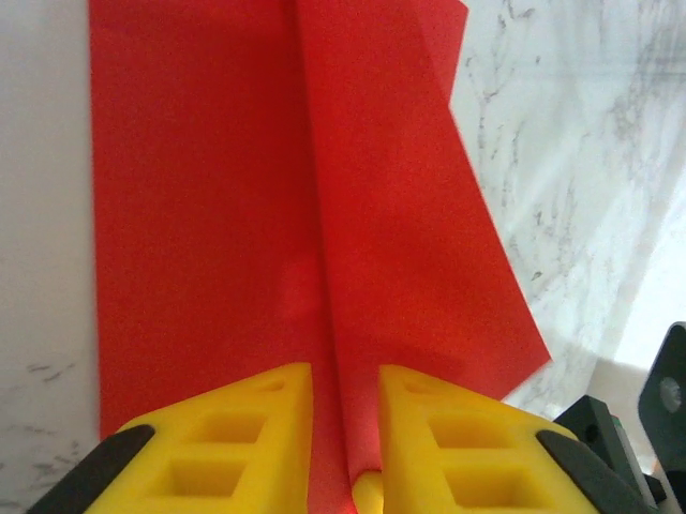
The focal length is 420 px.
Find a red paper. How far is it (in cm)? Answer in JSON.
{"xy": [227, 139], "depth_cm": 7.7}
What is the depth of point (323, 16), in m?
0.083
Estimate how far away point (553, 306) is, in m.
0.305
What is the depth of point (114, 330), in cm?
7.2
